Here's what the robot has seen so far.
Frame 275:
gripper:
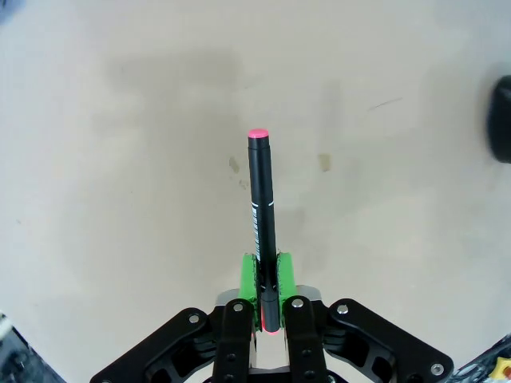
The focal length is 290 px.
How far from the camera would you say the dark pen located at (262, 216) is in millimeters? 131 mm.
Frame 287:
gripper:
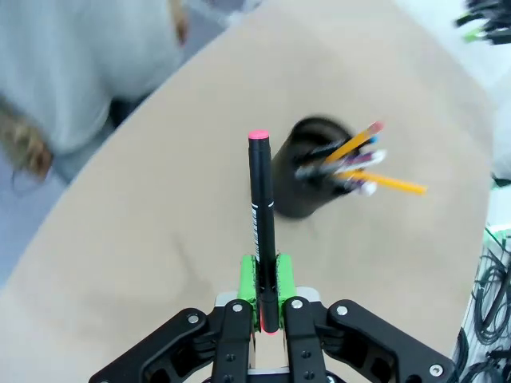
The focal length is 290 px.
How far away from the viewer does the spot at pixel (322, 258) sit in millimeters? 336 mm.
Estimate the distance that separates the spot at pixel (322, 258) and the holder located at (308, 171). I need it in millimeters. 118 mm.
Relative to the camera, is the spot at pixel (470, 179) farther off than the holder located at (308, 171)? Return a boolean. True
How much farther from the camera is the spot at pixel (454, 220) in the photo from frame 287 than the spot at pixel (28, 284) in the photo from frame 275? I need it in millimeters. 207 mm.
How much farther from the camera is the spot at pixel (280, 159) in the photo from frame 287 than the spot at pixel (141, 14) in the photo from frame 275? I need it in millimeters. 136 mm.
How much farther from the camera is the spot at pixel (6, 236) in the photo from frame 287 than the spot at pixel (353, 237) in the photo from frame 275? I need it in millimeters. 746 mm.
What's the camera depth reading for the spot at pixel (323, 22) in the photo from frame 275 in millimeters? 150 mm.
